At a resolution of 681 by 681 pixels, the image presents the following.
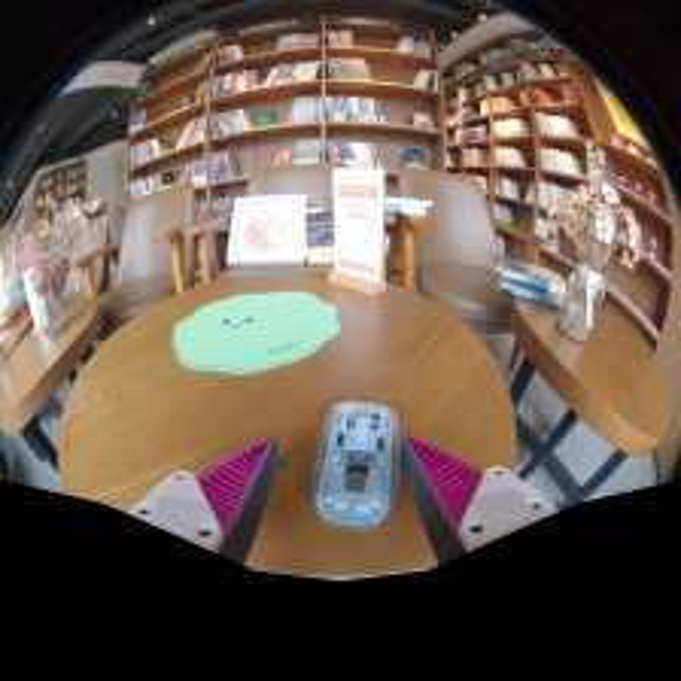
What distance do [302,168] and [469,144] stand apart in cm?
310.1

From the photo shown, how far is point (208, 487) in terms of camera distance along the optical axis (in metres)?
0.091

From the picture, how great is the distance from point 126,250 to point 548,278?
5.401 feet

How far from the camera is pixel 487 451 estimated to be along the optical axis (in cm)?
19.3

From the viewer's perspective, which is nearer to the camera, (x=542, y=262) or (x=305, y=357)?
(x=305, y=357)

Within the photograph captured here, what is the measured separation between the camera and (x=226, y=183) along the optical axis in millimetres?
1742

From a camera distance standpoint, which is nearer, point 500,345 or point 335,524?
point 335,524

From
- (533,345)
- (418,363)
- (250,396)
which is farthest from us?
(533,345)

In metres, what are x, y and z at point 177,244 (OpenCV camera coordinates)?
(-0.549, -0.319, 0.733)

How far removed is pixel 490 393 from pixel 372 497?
18.0 cm

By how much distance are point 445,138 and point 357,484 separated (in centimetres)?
221.6

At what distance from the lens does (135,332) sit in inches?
13.91

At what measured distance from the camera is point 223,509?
79 mm

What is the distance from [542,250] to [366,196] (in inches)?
101.94

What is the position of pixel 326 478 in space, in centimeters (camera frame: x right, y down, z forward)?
(-1.0, 9.7, 16.7)

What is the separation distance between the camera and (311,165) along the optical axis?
38.27 inches

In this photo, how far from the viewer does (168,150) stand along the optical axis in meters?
1.475

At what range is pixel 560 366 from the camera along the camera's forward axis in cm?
29.1

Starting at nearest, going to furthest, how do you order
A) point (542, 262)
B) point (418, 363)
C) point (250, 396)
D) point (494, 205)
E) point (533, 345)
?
point (250, 396) → point (418, 363) → point (533, 345) → point (542, 262) → point (494, 205)

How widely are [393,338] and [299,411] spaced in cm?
16.4

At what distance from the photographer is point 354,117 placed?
137.6cm

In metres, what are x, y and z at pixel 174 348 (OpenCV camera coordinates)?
(-0.231, 0.012, 0.320)
